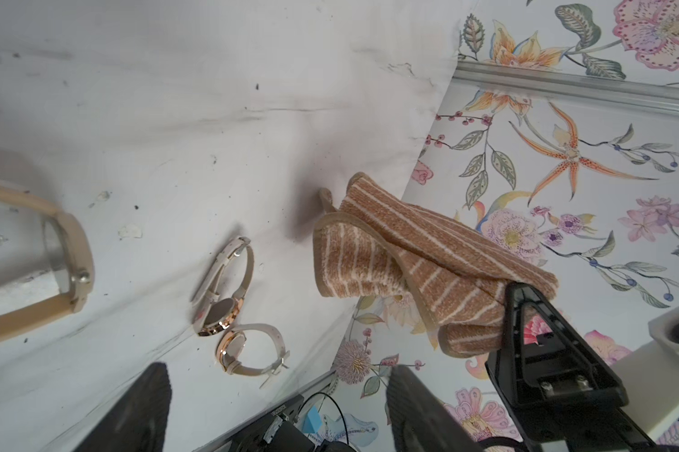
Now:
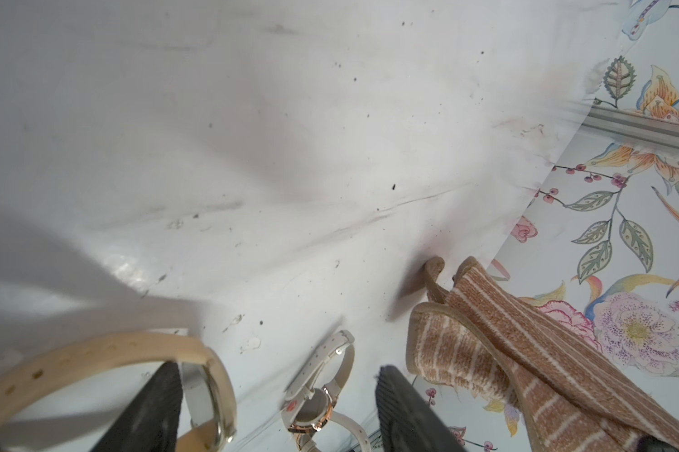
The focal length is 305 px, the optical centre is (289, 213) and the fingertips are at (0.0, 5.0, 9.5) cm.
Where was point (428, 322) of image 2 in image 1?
[328, 236]
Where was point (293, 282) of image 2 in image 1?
[163, 164]
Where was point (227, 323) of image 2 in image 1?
[92, 197]
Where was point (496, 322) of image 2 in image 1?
[383, 217]
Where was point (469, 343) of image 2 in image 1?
[365, 245]
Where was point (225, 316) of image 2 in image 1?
[88, 188]
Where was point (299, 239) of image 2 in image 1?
[157, 113]
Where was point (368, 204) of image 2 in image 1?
[232, 99]
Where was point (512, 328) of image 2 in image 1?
[396, 219]
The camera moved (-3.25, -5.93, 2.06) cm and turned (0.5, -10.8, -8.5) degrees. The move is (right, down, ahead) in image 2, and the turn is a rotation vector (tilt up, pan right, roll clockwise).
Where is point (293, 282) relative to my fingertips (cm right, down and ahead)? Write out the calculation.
Match in image 1: (163, 164)
Lens distortion: small
Corrected for the turn = (163, 164) rotated by (-0.5, 10.8, 8.5) degrees = (234, 156)
Shift in y = 156 - 282 = -126 px
Pixels from centre = 156 - 213 = -57 px
Depth = (focal length * move down - pixels from centre * move ahead) / shift = (305 * (-5.93) - (-57) * 2.06) / (-126) = (-1808.65 - (-117.42)) / (-126) = -1691.23 / (-126) = 13.4 cm
Right of the camera = (x - centre x) * depth / focal length = (293 - 289) * 13.4 / 305 = 0.2 cm
Down from the camera = (y - centre y) * depth / focal length = (282 - 213) * 13.4 / 305 = 3.0 cm
Offset = (right, down, depth) - fingertips = (0.2, 3.0, 13.4) - (0.0, 5.0, 9.5) = (0.2, -2.0, 3.9) cm
Would closing now pinch that exact spot? no
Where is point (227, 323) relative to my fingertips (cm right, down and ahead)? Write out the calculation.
Match in image 1: (92, 197)
Lens distortion: small
Corrected for the turn = (92, 197) rotated by (-0.5, 10.8, 8.5) degrees = (169, 179)
Shift in y = 179 - 323 = -144 px
Pixels from centre = 179 - 213 = -34 px
Depth = (focal length * move down - pixels from centre * move ahead) / shift = (305 * (-5.93) - (-34) * 2.06) / (-144) = (-1808.65 - (-70.04)) / (-144) = -1738.61 / (-144) = 12.1 cm
Right of the camera: about -2.5 cm
Down from the camera: about 4.1 cm
Offset = (right, down, depth) - fingertips = (-2.5, 4.1, 12.1) - (0.0, 5.0, 9.5) = (-2.5, -0.9, 2.6) cm
Would closing now pinch that exact spot? no
